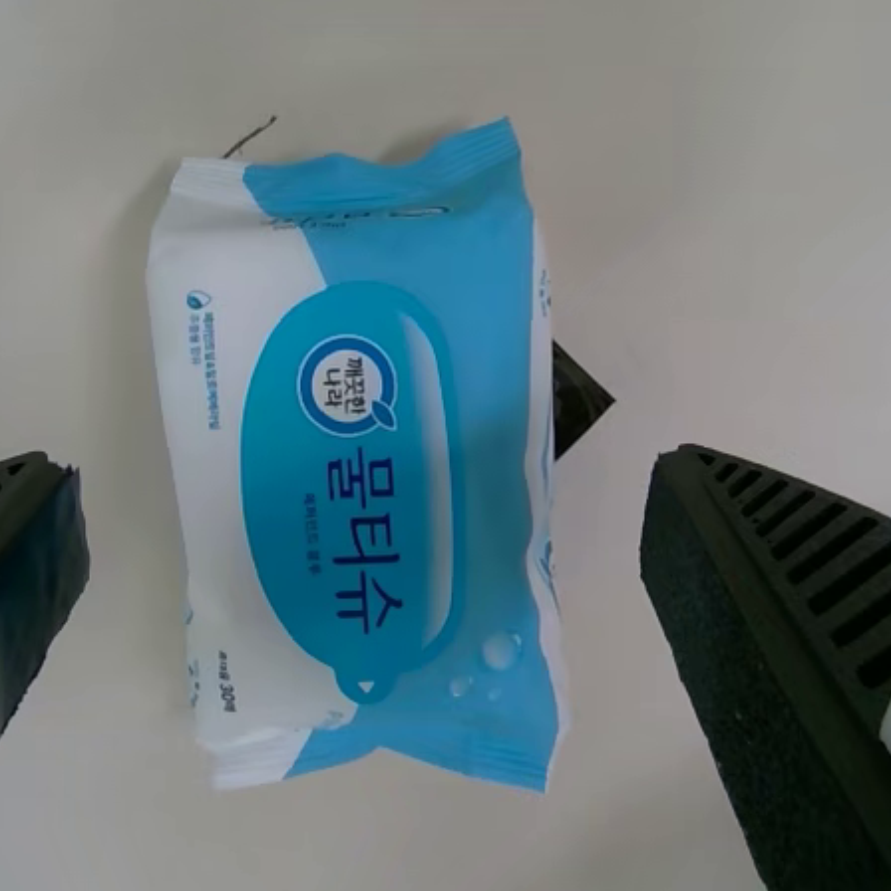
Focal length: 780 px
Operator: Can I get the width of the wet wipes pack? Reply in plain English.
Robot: The span of the wet wipes pack from edge to edge is 76 millimetres.
